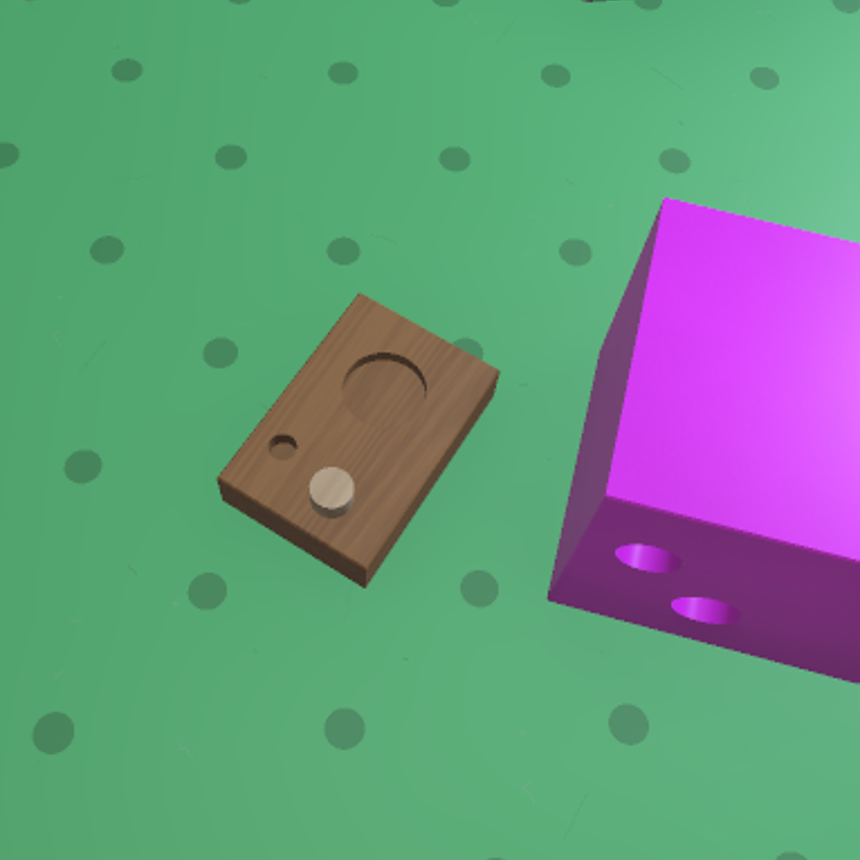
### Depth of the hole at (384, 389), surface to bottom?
4 mm

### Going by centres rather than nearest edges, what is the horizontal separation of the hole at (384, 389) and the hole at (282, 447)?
31 mm

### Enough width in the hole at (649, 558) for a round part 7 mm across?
yes

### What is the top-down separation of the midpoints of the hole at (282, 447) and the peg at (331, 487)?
19 mm

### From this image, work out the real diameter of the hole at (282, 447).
7 mm

